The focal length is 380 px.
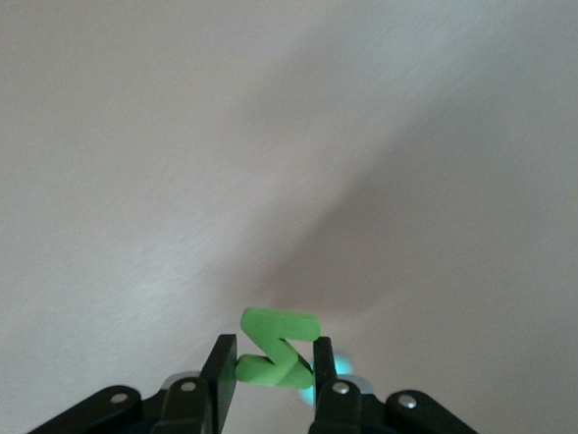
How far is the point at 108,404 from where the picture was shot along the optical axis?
0.344 feet

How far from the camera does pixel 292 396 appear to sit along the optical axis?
0.195m

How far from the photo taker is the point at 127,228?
19.0 centimetres

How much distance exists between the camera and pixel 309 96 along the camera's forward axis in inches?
7.26

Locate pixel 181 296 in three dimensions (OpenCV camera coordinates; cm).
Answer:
(-5.4, 4.0, 19.2)

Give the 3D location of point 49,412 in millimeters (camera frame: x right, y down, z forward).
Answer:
(-125, 102, 197)

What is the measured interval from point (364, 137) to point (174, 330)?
5.34 inches

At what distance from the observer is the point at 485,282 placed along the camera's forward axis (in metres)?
0.189

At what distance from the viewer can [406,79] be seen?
0.600 ft

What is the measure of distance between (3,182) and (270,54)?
0.145 m

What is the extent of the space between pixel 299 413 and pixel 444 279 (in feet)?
0.334

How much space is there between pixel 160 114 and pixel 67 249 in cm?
8.2

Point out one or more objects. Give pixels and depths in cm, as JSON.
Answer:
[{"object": "green letter", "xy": [277, 349], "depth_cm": 14.9}]

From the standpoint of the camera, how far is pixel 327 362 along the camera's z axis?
0.439 ft

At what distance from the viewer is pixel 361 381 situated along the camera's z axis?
14.8 cm
